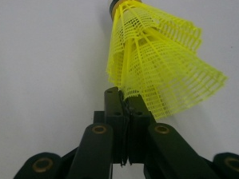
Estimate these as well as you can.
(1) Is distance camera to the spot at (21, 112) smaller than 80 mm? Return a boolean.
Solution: False
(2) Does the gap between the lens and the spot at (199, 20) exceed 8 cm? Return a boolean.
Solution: True
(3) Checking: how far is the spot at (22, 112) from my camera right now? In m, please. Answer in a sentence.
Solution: The spot at (22, 112) appears at a camera distance of 0.119 m.
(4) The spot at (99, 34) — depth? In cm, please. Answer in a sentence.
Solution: The range from the camera to the spot at (99, 34) is 15.0 cm.
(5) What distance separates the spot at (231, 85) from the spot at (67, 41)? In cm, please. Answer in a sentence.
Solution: The estimated distance from the spot at (67, 41) to the spot at (231, 85) is 15.1 cm.
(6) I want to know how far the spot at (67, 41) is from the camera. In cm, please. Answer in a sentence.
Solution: The spot at (67, 41) sits 14.2 cm from the camera.
